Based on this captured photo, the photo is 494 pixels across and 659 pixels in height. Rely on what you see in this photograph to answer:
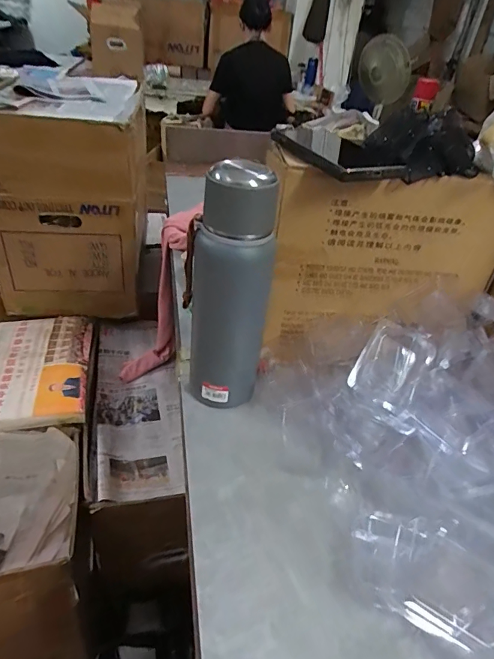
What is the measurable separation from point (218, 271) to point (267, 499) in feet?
0.785

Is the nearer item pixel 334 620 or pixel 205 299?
pixel 334 620

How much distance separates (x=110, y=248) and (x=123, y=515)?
62.8 centimetres

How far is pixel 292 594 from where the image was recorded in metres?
0.365

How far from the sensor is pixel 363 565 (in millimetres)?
386

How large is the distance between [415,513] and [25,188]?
1.075 metres

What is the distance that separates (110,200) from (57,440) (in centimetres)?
57.9

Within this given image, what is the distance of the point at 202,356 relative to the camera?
497 millimetres

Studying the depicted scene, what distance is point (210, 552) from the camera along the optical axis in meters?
0.383

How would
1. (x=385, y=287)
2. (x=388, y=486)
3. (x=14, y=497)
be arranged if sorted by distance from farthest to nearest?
(x=14, y=497), (x=385, y=287), (x=388, y=486)

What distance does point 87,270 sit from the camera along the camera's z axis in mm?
1109

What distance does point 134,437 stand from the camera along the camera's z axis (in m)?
0.928

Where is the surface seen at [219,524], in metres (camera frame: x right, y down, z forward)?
(-0.026, 0.187, 0.407)

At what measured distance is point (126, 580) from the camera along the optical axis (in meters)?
0.946

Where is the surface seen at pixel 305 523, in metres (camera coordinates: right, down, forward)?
(0.058, 0.193, 0.421)

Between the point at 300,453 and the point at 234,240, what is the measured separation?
0.248 m

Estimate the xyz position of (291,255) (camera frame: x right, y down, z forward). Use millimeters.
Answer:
(53, -87, 503)

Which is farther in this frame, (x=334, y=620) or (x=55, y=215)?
(x=55, y=215)

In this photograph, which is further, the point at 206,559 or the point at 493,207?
the point at 493,207

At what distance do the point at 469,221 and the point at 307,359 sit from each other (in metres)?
0.261

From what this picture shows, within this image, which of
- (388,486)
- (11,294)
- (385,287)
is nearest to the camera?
(388,486)

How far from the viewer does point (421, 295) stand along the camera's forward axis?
0.548 m

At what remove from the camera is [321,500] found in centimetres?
44.0
